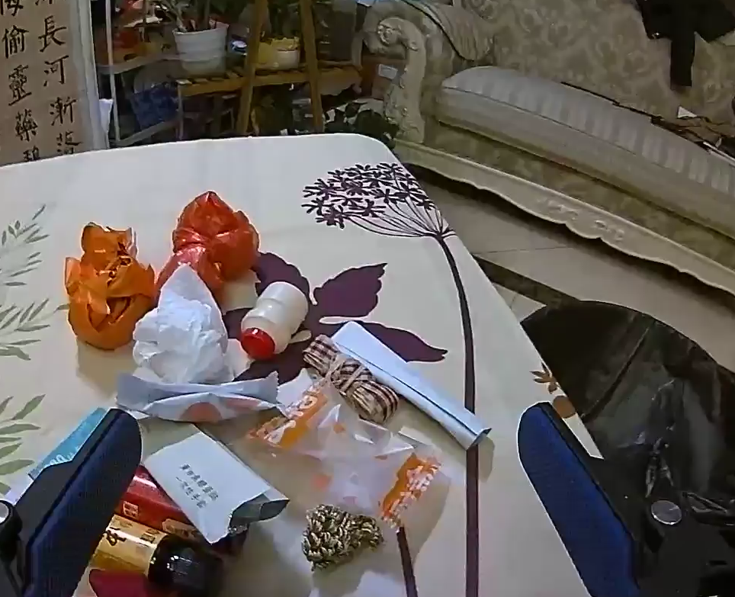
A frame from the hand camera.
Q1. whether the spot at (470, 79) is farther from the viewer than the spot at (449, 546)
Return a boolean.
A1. True

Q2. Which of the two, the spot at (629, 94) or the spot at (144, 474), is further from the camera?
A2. The spot at (629, 94) is further.

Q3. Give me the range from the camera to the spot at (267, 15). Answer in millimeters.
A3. Looks like 1130 mm.

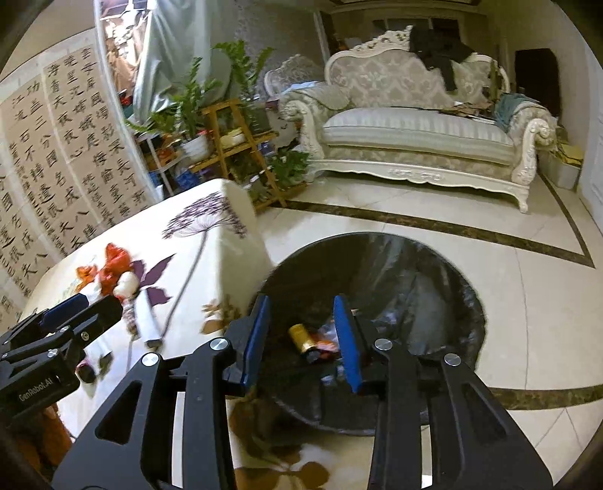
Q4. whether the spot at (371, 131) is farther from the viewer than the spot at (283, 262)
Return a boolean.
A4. True

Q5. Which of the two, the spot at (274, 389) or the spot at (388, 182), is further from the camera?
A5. The spot at (388, 182) is further.

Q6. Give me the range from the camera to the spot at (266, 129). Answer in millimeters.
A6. Looks like 1266 mm.

